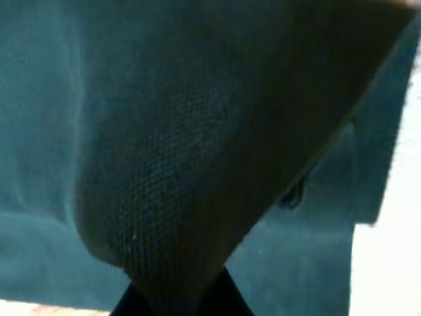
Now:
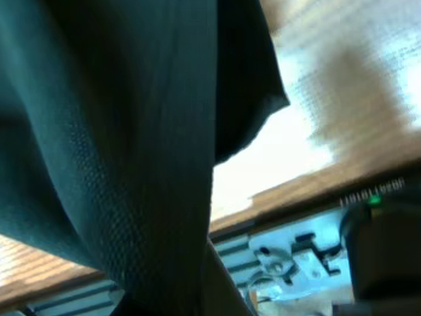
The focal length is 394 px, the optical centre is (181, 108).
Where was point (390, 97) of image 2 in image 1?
out of view
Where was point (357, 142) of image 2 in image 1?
out of view
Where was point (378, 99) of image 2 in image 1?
out of view
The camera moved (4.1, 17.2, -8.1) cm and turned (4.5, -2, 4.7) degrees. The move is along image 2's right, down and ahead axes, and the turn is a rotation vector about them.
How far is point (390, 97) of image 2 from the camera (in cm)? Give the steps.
Same point in image 1: out of view, so can't triangulate
Depth by eye: about 25.6 cm
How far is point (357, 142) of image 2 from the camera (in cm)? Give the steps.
Same point in image 1: out of view, so can't triangulate
Depth by eye: about 27.7 cm
